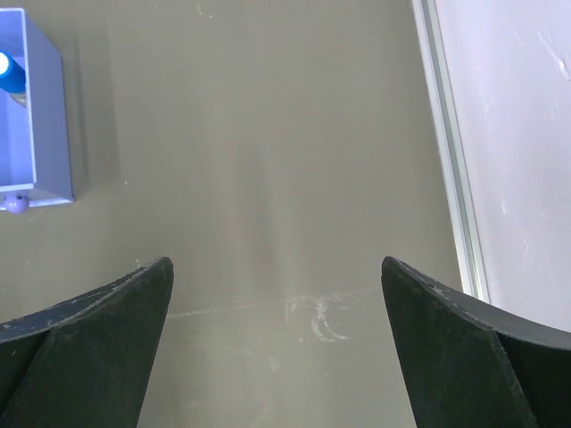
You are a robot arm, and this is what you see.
Q: Report the depth value at the spot at pixel <1, 266>. No need to be exact. Say it as you would aloud.
A: thirty-five centimetres
Q: Now find how far the spot at pixel <1, 266> is from the spot at pixel <432, 104>. No need to be exact. Say it as you would aloud.
A: fifty centimetres
Q: Give an estimate of the distance between the spot at pixel <540, 135> and the spot at pixel <299, 247>. No need to be exact. Say it as you would aloud.
A: twenty-six centimetres
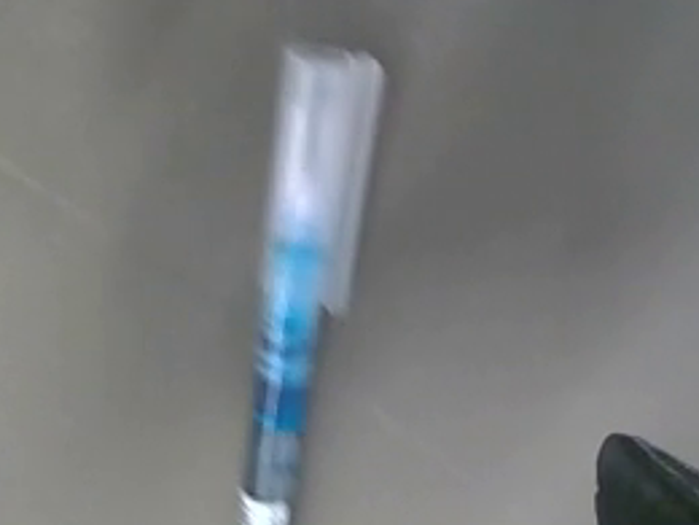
Q: Report the depth value at the spot at pixel <418, 520>. No need to be exact. Say it as you would aloud.
A: twenty centimetres
Q: Now find how far the spot at pixel <418, 520> is from the spot at pixel <186, 459>. No need to be exact. Say it as you would aloud.
A: five centimetres
Q: Give an estimate of the distance between the spot at pixel <146, 294> and the spot at pixel <576, 502>. No need to be exact. Say it as you would aloud.
A: nine centimetres
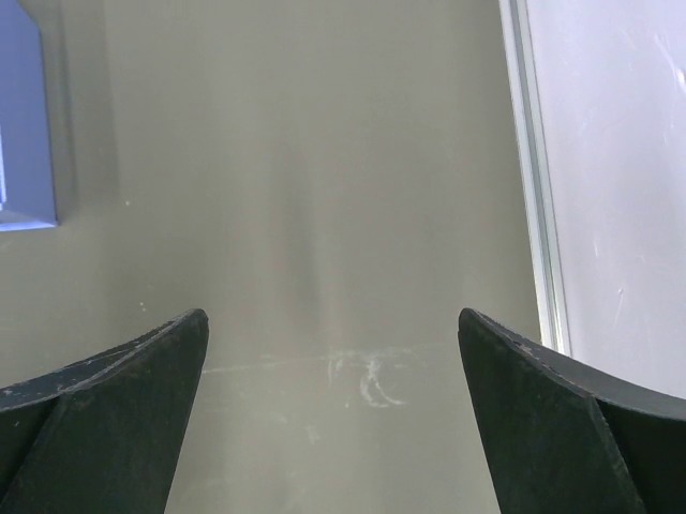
Q: Report the depth value at the spot at pixel <573, 404>. No need to be exact. Say it as you would aloud.
A: eight centimetres
Q: Now find how far the spot at pixel <617, 165> is from the spot at pixel <407, 179>. No need to be exact. Say it as you would aloud.
A: eighteen centimetres
Q: Give an estimate of the distance between the spot at pixel <473, 258> and the spot at pixel <573, 404>. No need to be exact. Say it as you would aloud.
A: thirty-two centimetres
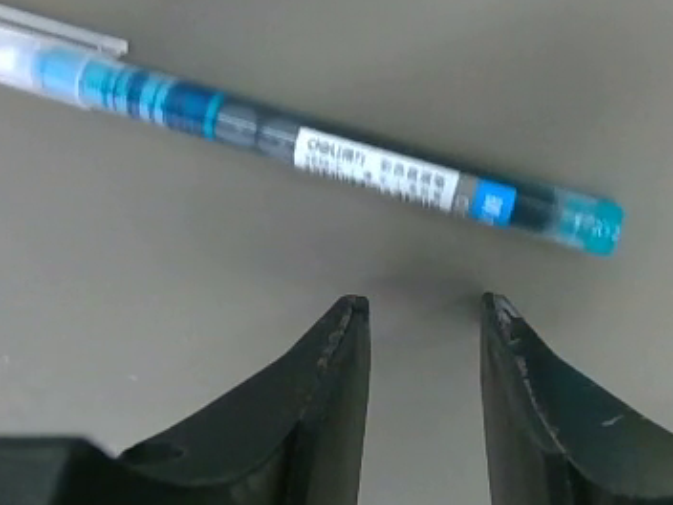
Q: Report the depth value at the spot at pixel <603, 417>. No need to be exact. Say it as you would aloud.
A: eight centimetres
Q: Now find how far the spot at pixel <220, 196> is from the spot at pixel <350, 171>. No need to be exact. Say it as you would aloud.
A: three centimetres
Q: Give an estimate of the distance between the spot at pixel <165, 364> and the spot at pixel <503, 414>. No need to be exact. Say it as you would aloud.
A: eleven centimetres
